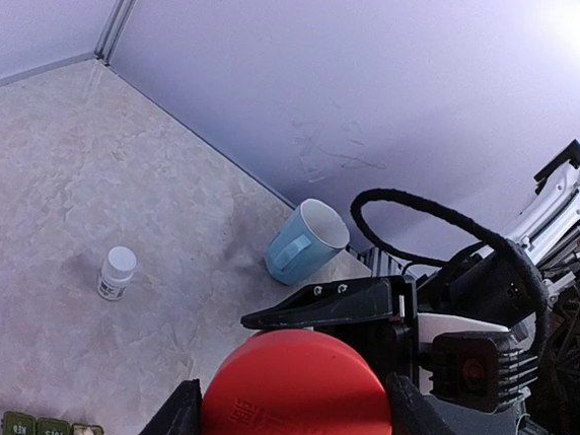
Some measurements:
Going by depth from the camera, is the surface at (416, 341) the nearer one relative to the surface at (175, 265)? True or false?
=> true
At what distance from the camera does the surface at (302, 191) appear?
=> 73.9 cm
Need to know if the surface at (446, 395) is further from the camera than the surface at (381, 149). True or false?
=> false
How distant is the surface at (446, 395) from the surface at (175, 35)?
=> 72.7 cm
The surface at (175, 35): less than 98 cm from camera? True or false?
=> true
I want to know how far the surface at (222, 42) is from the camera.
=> 61.8 cm
